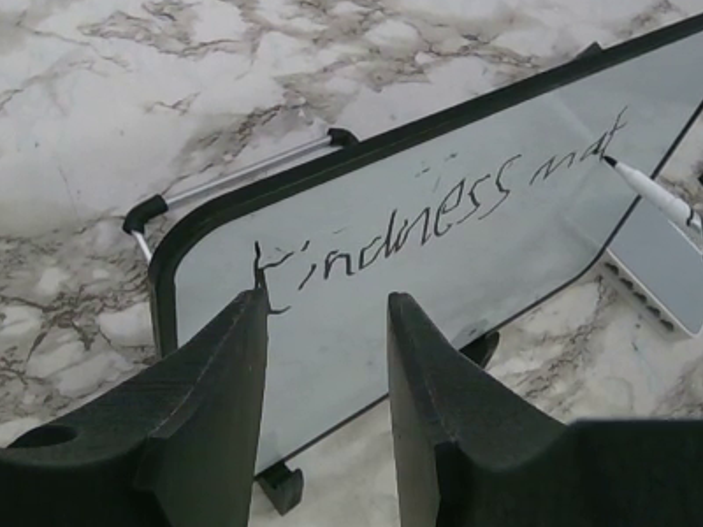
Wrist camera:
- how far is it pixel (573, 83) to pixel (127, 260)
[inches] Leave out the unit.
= 9.4
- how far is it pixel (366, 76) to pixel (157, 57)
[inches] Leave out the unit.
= 5.4
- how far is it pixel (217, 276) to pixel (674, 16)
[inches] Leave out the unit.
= 23.7
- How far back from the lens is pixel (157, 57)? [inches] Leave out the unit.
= 15.6
